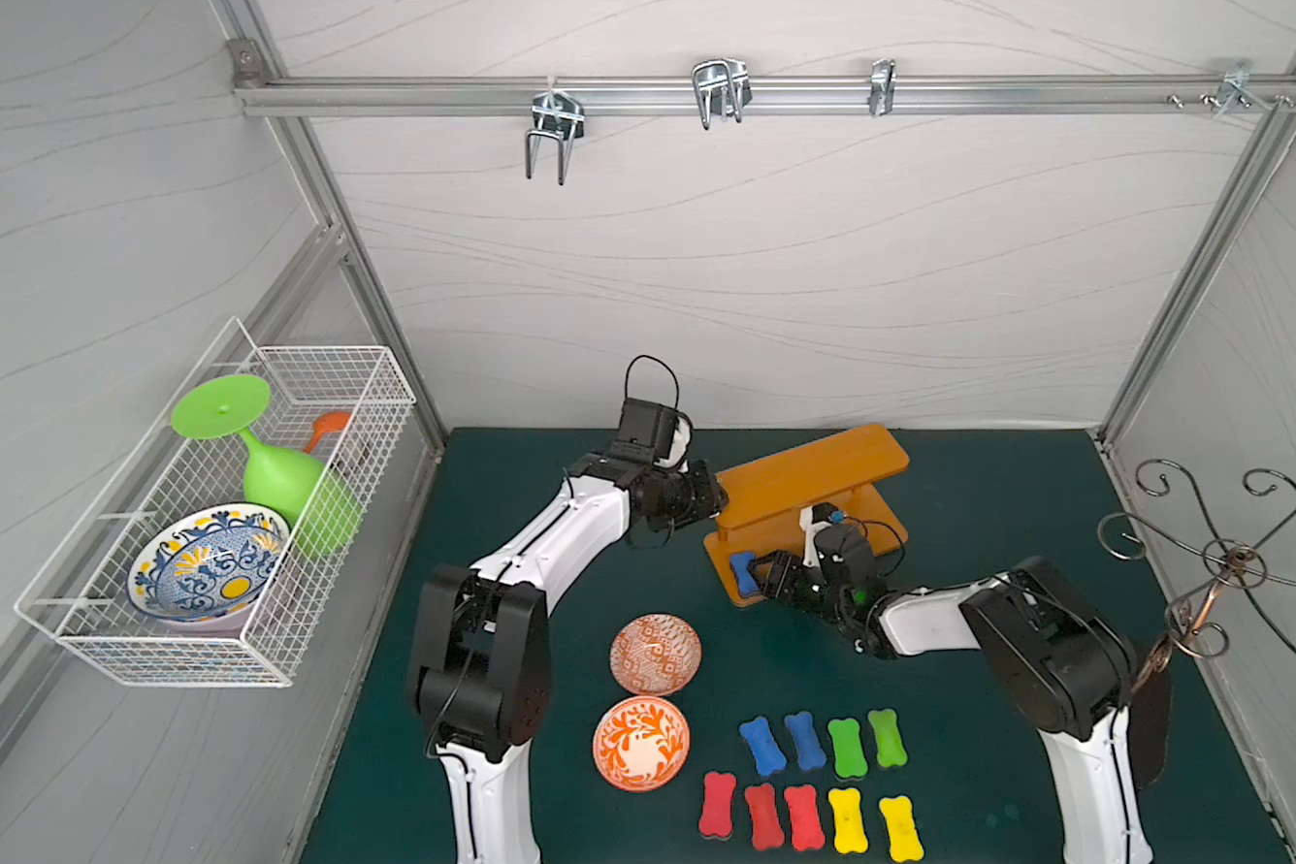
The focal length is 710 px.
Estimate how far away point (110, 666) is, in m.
0.58
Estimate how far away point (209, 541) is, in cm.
63.6
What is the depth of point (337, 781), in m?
0.87
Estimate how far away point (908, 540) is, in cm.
108.6
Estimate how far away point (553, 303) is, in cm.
105.8
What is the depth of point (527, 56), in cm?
81.3
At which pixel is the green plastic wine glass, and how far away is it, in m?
(296, 493), 0.642 m
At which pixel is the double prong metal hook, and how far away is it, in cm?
(563, 115), 79.7 cm
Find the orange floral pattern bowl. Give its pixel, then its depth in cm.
(641, 744), 87.9 cm
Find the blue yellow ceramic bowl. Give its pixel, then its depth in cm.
(211, 565), 63.9 cm
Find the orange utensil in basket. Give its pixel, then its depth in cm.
(323, 424), 78.8 cm
